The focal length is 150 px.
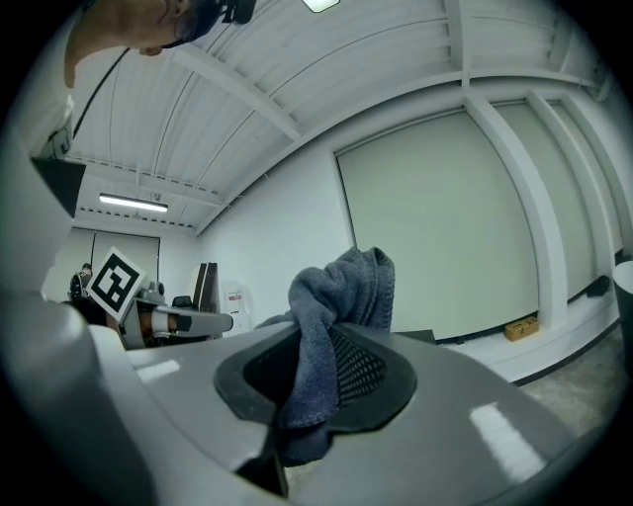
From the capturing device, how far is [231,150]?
145.1 cm

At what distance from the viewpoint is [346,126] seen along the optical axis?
1.247 metres

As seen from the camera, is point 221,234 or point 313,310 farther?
point 221,234

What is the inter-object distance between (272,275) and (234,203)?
1.567m

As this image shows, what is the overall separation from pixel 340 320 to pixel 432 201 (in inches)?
51.90

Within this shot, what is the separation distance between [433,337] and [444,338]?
45.0 centimetres

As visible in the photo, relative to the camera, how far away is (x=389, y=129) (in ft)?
3.781

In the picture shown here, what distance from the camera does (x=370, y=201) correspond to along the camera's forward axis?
1265 millimetres

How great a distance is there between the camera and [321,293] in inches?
3.85

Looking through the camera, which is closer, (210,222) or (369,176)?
(369,176)

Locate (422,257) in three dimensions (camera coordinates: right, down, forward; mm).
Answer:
(779, 48, 1019)

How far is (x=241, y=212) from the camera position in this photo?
82.70 inches

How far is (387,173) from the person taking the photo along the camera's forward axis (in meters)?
1.187

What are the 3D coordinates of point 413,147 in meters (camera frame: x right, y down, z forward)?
(0.829, -0.935, 1.051)

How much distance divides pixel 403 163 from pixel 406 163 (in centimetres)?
3.5

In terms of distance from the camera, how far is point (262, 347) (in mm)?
62
